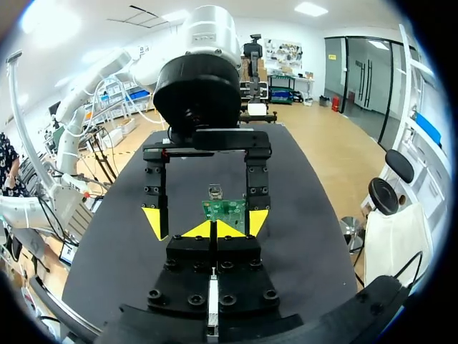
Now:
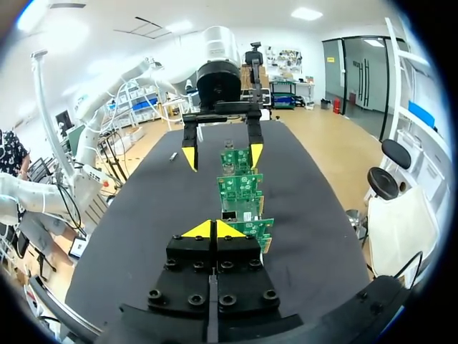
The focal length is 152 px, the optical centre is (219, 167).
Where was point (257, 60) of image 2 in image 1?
[256, 53]
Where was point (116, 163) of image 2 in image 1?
[104, 160]
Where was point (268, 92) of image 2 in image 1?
[266, 86]
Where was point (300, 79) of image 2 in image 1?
[300, 75]
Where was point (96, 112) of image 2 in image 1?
[75, 112]
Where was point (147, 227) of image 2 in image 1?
[125, 262]
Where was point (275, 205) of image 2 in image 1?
[271, 248]
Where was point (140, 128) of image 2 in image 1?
[132, 120]
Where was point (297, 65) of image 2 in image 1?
[297, 60]
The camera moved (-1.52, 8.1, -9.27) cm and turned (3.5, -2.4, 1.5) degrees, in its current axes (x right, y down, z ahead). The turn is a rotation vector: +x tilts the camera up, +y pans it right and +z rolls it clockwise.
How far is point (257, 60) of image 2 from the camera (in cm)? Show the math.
In image 1: (256, 53)
Lens distortion: too large to triangulate
Estimated depth ≈ 188.3 cm
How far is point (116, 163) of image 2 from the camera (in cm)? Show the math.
In image 1: (104, 160)
Lens distortion: too large to triangulate
Estimated depth ≈ 142.1 cm
